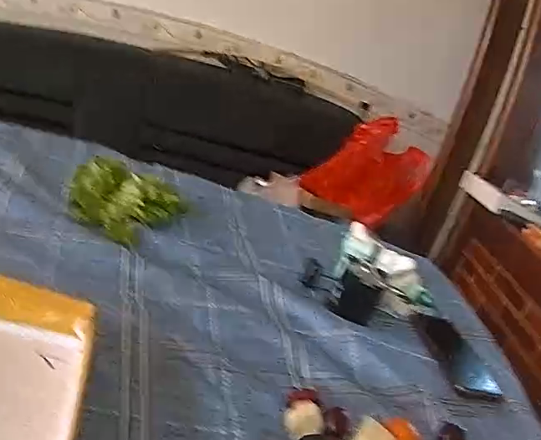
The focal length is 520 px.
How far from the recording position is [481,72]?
5.550ft

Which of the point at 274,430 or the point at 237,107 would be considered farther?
the point at 237,107

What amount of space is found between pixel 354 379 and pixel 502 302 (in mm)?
999

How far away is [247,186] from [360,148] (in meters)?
0.33

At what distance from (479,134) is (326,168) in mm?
706

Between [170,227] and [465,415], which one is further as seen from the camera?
[170,227]

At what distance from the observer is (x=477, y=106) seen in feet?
5.65

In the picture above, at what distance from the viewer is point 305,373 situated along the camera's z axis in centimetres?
44.8

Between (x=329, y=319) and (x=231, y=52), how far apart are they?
1418 mm

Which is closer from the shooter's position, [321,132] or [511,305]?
[511,305]

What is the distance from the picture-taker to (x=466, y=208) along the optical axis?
1627mm

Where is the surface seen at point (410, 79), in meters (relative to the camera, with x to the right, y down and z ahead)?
(0.581, -0.553, 1.946)

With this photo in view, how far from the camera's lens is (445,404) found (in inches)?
19.70

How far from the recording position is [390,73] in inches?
75.53

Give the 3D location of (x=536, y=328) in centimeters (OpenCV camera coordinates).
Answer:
(68.4, 22.8, 114.5)

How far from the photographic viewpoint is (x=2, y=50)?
4.541 ft

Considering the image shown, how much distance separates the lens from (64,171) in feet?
2.12
